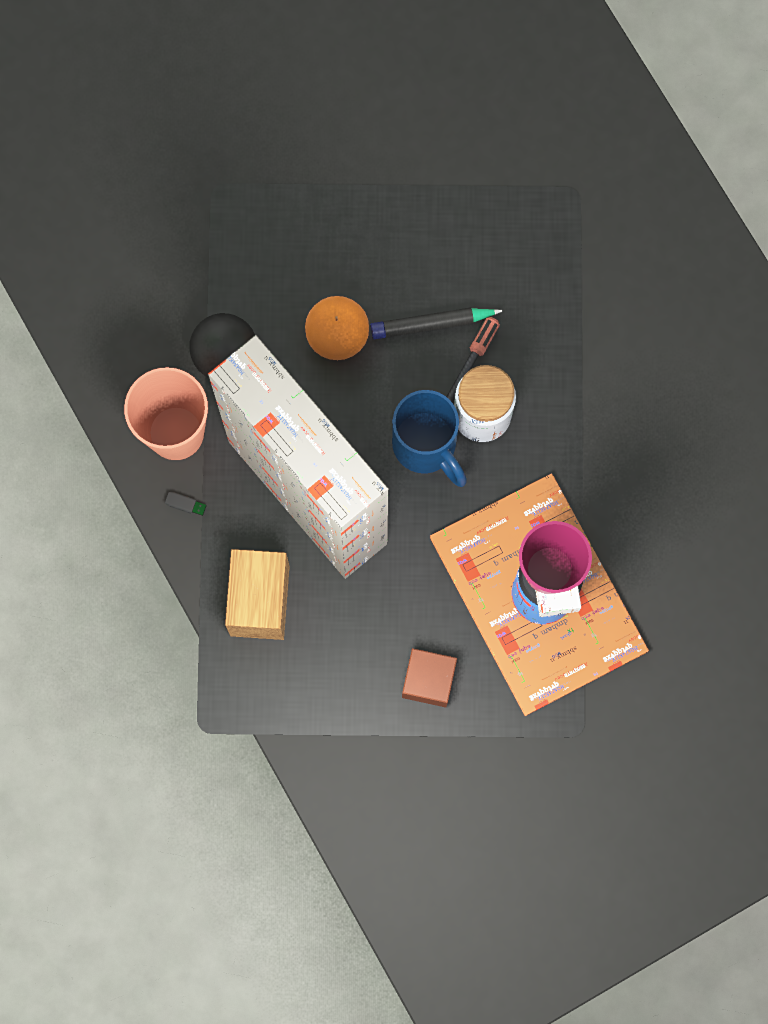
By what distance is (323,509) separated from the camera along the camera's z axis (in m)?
2.07

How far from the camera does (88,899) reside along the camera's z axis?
3188mm

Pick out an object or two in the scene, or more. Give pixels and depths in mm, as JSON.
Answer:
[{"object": "cup", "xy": [167, 412], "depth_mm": 2384}]

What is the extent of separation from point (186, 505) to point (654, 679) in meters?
0.53

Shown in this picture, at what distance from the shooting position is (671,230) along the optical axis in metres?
2.43

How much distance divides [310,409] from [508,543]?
35.8cm

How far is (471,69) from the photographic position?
2464 mm

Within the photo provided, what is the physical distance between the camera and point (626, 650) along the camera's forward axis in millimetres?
2327

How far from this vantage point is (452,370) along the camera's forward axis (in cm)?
239.7

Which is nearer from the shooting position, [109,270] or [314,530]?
[314,530]

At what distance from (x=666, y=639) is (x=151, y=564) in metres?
1.14

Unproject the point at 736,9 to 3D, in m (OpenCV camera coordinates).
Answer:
(0.552, -0.787, 3.453)

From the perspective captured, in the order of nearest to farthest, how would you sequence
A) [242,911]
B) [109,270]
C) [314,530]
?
[314,530] < [109,270] < [242,911]

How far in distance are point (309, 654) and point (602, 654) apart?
31.0 centimetres

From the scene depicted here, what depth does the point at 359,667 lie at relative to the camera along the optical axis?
2334 mm

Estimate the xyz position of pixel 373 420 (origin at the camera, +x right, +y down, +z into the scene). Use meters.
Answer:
(-0.011, -0.099, 2.386)

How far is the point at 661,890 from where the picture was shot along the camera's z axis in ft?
7.52
